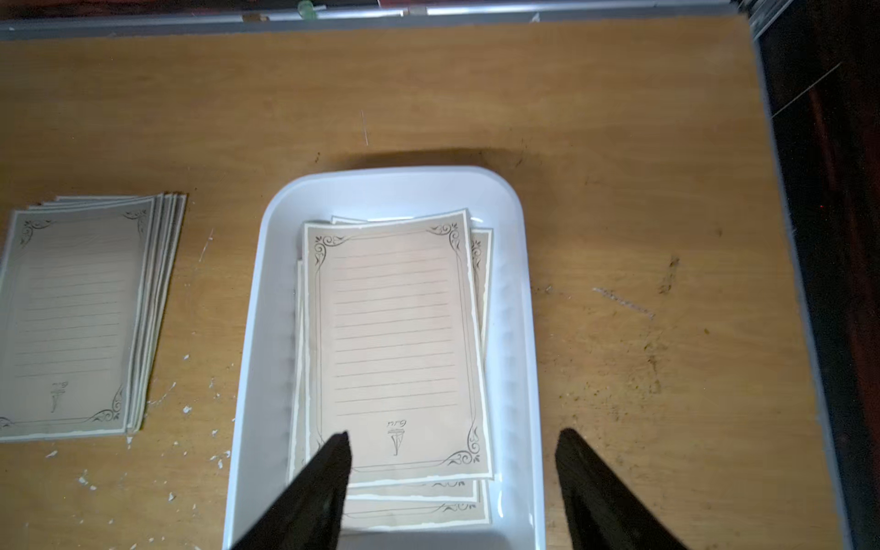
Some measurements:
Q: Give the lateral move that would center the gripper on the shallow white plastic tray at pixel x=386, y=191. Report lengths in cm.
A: Should be 6.3 cm left.
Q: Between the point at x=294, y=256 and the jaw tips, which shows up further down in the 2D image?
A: The jaw tips are further down in the 2D image.
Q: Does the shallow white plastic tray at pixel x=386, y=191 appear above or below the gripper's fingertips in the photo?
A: The shallow white plastic tray at pixel x=386, y=191 appears above the gripper's fingertips in the photo.
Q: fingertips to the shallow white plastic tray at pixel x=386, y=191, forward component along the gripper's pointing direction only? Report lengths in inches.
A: The shallow white plastic tray at pixel x=386, y=191 is 10.0 in ahead.
